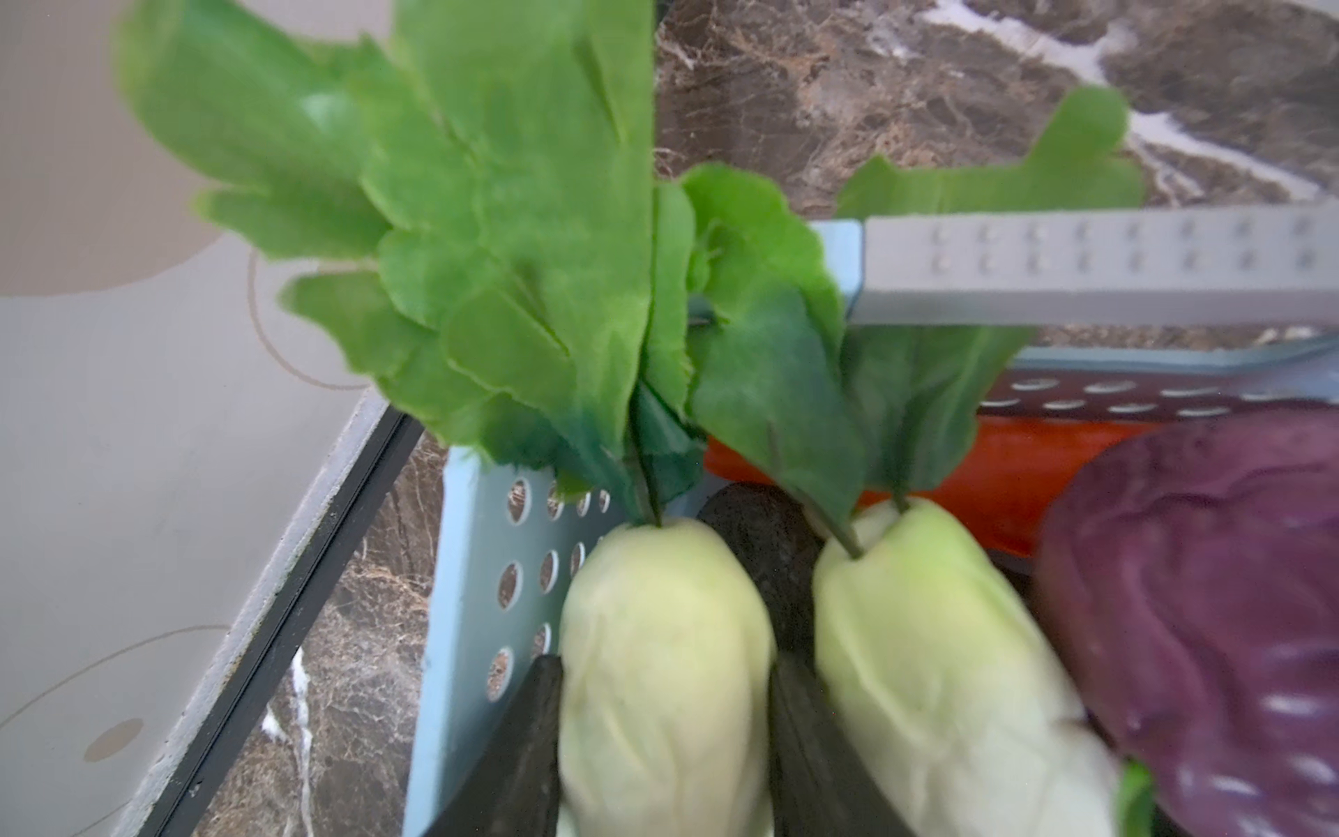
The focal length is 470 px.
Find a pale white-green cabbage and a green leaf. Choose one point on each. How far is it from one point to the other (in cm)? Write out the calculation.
Pale white-green cabbage: at (667, 643), depth: about 7.8 cm
Green leaf: at (764, 399), depth: about 7.2 cm
Offset in the image plane: about 4.1 cm
Depth offset = 7.8 - 7.2 = 0.6 cm
Straight-line distance = sqrt(offset in the image plane^2 + depth offset^2) = sqrt(4.1^2 + 0.6^2) = 4.1 cm
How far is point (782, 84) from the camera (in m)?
0.168
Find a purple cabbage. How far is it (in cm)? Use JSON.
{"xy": [1188, 553], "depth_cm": 6.4}
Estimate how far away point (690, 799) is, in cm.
7.2
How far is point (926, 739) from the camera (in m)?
0.072
